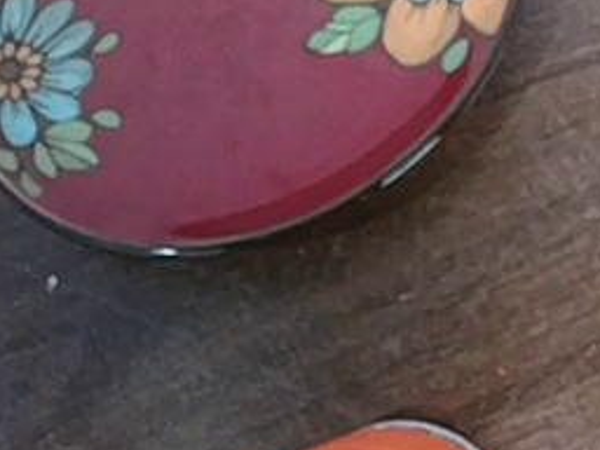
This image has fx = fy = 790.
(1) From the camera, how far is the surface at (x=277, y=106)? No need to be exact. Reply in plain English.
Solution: Measured from the camera, the surface at (x=277, y=106) is 8 in away.
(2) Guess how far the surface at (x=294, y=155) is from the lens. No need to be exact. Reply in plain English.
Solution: From where the picture was taken, the surface at (x=294, y=155) is about 7 in away.
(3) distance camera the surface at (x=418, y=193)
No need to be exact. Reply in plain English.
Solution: The surface at (x=418, y=193) is at a depth of 7 in.
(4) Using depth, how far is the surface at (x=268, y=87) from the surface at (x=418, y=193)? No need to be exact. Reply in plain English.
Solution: The segment joining the surface at (x=268, y=87) and the surface at (x=418, y=193) has a length of 2 in.
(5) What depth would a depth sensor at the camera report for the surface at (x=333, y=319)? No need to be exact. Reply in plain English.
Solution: By my estimate, the surface at (x=333, y=319) is 7 in from the camera.
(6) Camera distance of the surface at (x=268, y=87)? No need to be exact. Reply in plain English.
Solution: The surface at (x=268, y=87) is at a depth of 8 in.
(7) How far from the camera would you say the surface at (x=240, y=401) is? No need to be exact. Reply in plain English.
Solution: The camera is separated from the surface at (x=240, y=401) by 7 in.
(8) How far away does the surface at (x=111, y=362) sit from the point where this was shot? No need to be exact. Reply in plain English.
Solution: The surface at (x=111, y=362) appears at a camera distance of 8 in.
